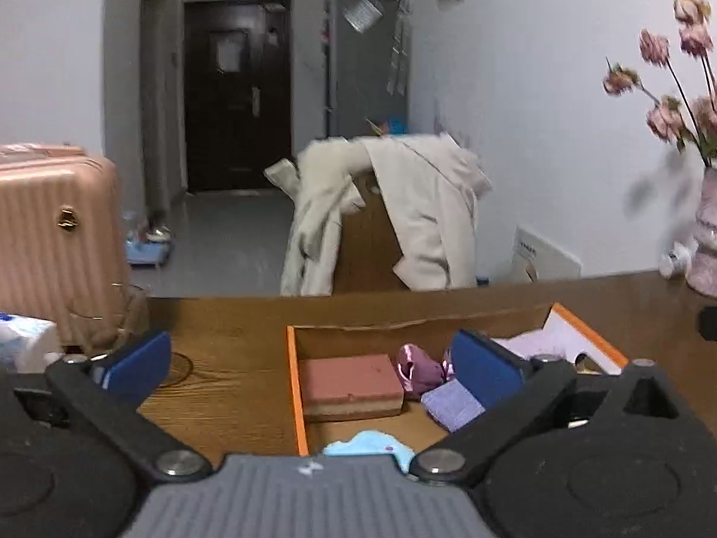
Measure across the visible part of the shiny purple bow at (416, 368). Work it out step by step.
Actual size ~ 4.0 cm
Edges: (398, 378), (434, 360)
Apparent size = sqrt((434 - 398)**2 + (378 - 360)**2) = 40 px
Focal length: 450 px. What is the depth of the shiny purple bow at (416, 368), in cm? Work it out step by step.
Distance = focal length * actual size / apparent size = 450 * 4.0 / 40 = 45.0 cm
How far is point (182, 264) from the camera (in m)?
2.825
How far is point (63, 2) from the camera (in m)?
2.195
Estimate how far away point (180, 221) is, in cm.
381.0
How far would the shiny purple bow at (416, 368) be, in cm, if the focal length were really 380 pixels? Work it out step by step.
Distance = focal length * actual size / apparent size = 380 * 4.0 / 40 = 38.0 cm
